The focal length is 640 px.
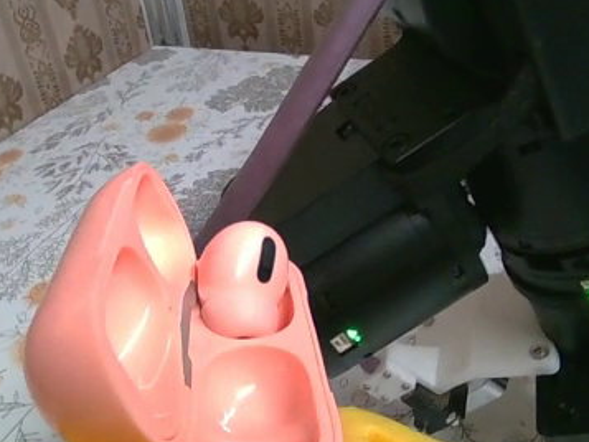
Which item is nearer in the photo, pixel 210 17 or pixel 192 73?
pixel 192 73

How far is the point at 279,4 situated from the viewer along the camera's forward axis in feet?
2.66

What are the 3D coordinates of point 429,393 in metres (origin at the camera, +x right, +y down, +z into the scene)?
(0.055, 0.070, 0.268)

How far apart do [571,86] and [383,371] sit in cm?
15.0

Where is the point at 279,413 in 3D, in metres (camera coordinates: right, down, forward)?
(-0.002, 0.026, 0.087)

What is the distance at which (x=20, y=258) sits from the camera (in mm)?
474

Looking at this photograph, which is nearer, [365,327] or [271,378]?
[271,378]

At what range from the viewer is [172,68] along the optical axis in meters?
0.77

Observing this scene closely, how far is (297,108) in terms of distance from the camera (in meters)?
0.13

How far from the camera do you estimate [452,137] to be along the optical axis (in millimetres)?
164

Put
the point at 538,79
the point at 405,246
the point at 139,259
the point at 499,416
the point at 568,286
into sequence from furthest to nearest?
the point at 499,416 > the point at 568,286 > the point at 405,246 > the point at 538,79 > the point at 139,259

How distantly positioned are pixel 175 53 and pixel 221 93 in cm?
16.2

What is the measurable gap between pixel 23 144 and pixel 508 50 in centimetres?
59.0

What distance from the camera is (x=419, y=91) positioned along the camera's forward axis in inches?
7.08

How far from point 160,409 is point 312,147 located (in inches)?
4.93

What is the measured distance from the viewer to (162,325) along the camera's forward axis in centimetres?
8.8

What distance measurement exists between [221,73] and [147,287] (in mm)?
677

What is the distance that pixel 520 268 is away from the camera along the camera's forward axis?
21.7cm

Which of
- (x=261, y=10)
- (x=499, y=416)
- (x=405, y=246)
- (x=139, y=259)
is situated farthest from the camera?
(x=261, y=10)

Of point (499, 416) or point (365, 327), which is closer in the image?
point (365, 327)

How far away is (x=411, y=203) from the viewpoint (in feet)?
0.59

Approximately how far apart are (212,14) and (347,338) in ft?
2.48

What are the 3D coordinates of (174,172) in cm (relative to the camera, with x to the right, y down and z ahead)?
(-10.6, -4.3, 55.7)
